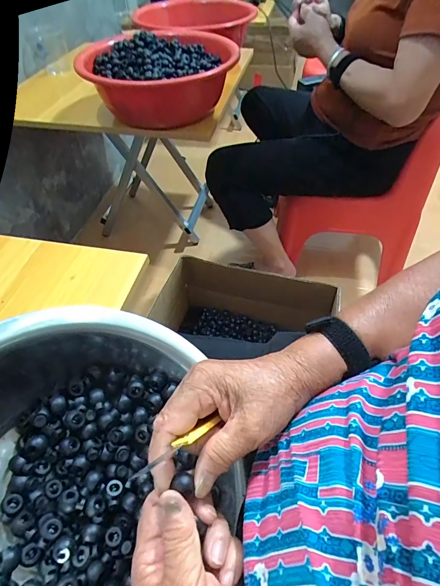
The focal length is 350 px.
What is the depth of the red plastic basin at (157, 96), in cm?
75.3
